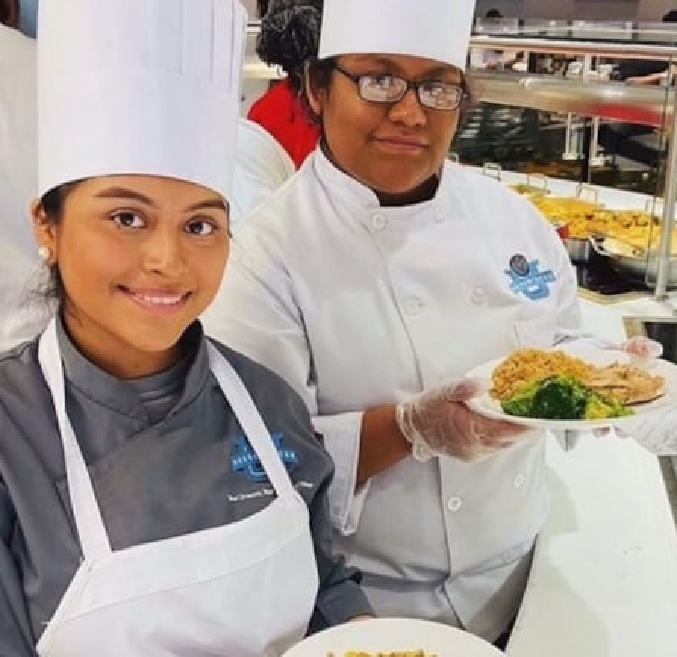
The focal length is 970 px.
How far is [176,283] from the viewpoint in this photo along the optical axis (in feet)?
2.92

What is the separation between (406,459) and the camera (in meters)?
1.22

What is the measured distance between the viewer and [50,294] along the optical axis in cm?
100

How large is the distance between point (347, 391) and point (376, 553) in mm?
217

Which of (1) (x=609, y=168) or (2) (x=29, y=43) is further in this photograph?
(1) (x=609, y=168)

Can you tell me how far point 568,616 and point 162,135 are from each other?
2.49 feet

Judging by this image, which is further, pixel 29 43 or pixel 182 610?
pixel 29 43

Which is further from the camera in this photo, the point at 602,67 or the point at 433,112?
the point at 602,67

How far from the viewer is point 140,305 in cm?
89

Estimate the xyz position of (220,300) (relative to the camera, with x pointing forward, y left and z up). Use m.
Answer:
(1.22, 0.15, 0.04)

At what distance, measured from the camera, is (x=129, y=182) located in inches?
35.9

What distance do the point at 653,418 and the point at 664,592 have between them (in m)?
0.22

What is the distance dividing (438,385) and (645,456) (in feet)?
1.77

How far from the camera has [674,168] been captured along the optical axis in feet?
7.06

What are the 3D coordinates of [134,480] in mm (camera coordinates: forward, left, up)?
(917, 196, -146)

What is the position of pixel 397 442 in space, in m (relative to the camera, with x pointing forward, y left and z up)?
(1.19, -0.07, -0.14)

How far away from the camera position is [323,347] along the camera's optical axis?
121 cm

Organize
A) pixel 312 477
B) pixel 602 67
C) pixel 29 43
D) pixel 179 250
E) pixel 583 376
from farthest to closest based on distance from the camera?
pixel 602 67 > pixel 29 43 > pixel 583 376 > pixel 312 477 > pixel 179 250

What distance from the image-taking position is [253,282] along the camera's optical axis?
47.4 inches

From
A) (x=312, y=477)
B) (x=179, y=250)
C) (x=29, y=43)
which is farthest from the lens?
(x=29, y=43)

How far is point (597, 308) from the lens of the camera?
2182 millimetres

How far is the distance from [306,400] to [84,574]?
0.41 m

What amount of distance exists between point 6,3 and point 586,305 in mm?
1353
